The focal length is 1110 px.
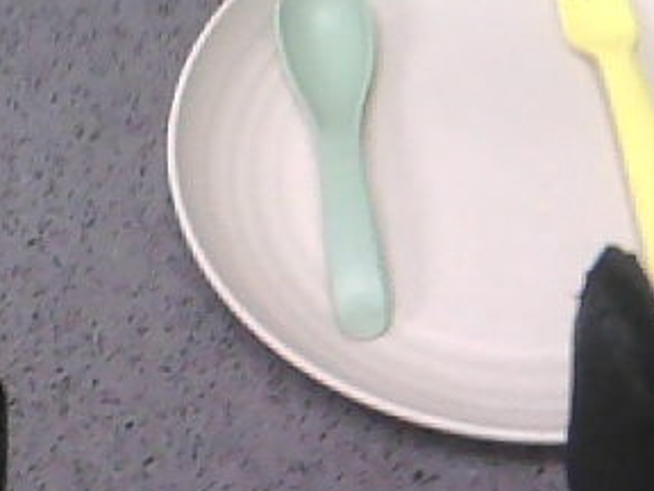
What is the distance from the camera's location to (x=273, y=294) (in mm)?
346

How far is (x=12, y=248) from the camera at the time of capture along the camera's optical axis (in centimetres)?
37.7

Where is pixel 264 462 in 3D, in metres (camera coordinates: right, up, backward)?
(-0.018, -0.062, -0.326)

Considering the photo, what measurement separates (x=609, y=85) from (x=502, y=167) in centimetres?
4.5

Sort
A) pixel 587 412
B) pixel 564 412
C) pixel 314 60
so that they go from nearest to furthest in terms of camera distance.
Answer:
pixel 587 412, pixel 564 412, pixel 314 60

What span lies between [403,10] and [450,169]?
2.93 inches

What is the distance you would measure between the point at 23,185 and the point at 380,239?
5.10 inches

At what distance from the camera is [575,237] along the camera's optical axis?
35.8cm

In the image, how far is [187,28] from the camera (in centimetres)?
42.9

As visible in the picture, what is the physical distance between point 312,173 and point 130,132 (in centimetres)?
7.2

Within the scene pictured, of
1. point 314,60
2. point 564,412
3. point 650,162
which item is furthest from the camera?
point 314,60

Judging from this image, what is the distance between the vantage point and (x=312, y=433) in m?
0.33

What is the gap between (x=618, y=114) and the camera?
1.202ft

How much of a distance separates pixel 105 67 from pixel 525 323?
0.19m

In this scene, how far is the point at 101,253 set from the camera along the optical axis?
37.3 cm

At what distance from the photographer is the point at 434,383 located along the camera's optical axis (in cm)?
32.9

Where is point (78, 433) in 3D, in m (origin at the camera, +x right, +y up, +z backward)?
(-0.074, -0.055, -0.338)

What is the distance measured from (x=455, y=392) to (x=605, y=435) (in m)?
0.22

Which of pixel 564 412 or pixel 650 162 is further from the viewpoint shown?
pixel 650 162

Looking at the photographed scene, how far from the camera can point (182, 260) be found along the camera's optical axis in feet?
1.21

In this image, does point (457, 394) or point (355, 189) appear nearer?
point (457, 394)

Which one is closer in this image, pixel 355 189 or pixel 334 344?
pixel 334 344

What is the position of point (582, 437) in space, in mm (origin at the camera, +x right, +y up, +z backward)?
(26, -19, -115)
